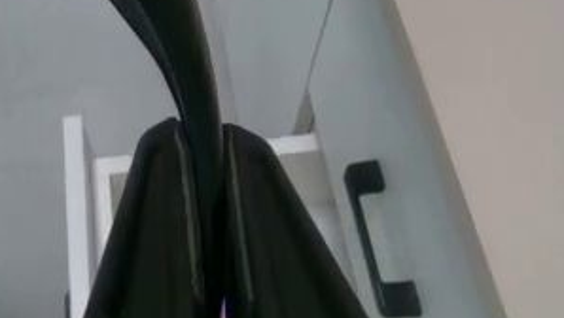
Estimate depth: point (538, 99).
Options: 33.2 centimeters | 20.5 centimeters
33.2 centimeters
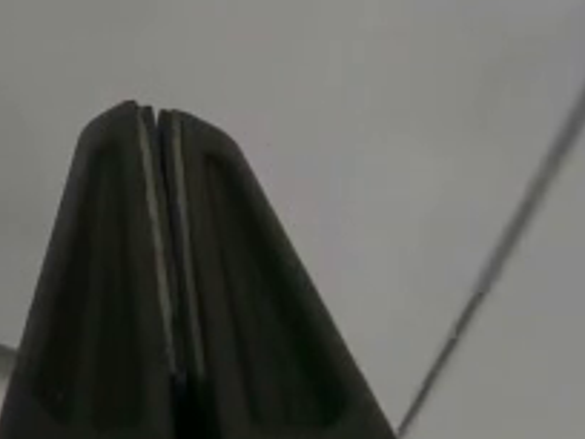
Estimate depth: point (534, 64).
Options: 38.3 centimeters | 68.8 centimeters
38.3 centimeters
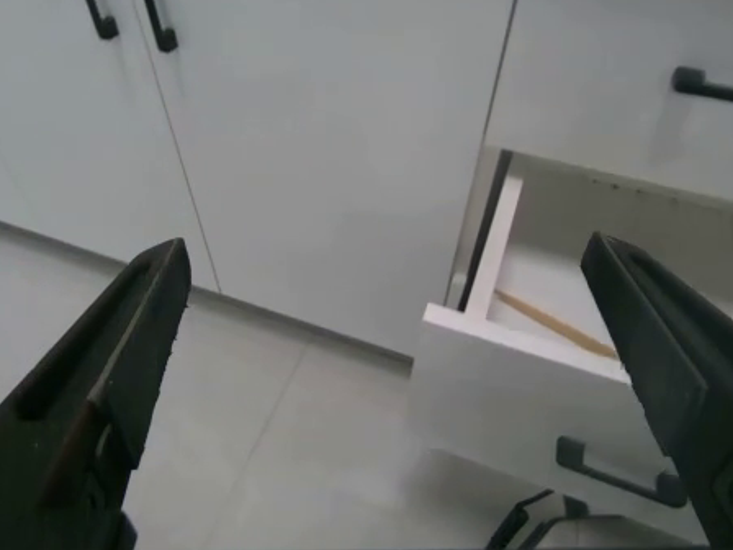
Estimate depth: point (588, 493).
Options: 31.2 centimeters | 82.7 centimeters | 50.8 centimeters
50.8 centimeters
